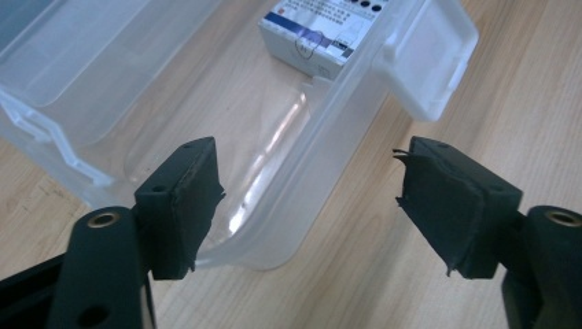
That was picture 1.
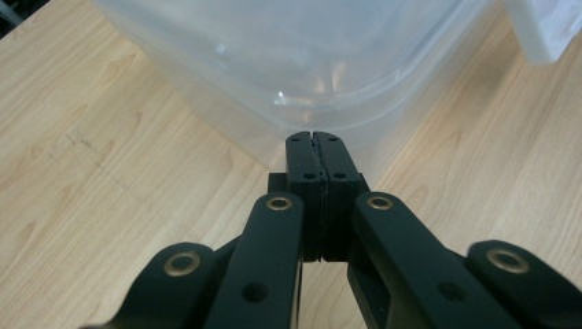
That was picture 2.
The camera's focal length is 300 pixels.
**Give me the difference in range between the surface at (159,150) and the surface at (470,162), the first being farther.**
4.5cm

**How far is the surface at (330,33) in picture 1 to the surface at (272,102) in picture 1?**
7.1cm

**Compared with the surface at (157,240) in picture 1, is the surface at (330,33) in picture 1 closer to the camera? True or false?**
false

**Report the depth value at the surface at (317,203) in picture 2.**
8.8cm

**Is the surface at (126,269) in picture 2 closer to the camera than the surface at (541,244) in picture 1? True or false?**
false

